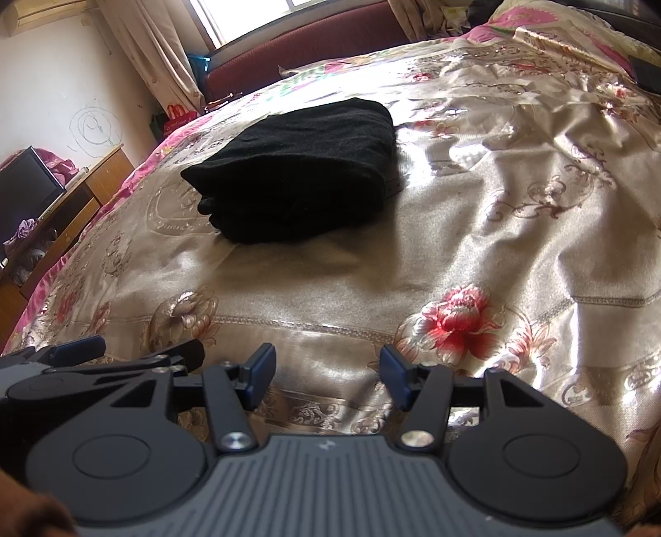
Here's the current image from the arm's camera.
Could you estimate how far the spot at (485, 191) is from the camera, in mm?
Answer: 226 millimetres
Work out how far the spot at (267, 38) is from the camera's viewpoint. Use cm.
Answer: 177.8 centimetres
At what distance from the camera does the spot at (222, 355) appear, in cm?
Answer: 18.5 centimetres
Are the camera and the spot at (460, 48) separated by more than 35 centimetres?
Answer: yes
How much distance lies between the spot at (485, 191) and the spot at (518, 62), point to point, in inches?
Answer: 22.0 inches
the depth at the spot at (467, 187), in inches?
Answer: 9.4 inches
